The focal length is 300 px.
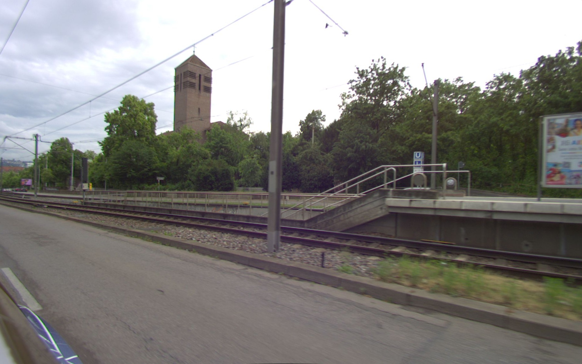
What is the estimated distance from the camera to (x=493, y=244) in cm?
732

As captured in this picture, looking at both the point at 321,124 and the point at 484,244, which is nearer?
the point at 484,244

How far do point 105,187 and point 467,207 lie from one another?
62916mm

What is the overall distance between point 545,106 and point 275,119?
3370 centimetres

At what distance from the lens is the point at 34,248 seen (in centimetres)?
769

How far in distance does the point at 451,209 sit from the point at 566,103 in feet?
90.9

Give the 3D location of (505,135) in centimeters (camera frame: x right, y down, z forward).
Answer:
(2538, -510, 3509)

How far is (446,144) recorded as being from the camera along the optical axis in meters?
28.9

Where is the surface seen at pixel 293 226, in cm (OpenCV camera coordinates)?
(26, 156, 1071)

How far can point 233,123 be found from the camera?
205ft

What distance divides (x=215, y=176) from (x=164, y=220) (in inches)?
1098

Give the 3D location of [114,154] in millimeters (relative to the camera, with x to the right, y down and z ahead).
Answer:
(-28454, -4193, 50131)

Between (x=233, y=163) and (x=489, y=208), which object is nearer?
(x=489, y=208)

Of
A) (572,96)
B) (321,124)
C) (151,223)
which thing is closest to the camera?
(151,223)

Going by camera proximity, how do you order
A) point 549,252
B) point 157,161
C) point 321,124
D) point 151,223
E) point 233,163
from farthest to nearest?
1. point 233,163
2. point 321,124
3. point 157,161
4. point 151,223
5. point 549,252

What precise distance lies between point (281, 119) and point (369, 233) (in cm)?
458

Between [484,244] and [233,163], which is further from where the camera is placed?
[233,163]

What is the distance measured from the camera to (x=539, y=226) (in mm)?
6778

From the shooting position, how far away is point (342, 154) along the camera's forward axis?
29.9 m

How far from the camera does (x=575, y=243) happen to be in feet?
21.1

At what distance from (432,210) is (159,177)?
52369 millimetres

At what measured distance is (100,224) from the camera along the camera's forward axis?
1149 centimetres

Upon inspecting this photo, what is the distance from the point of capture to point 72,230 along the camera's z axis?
10867 mm
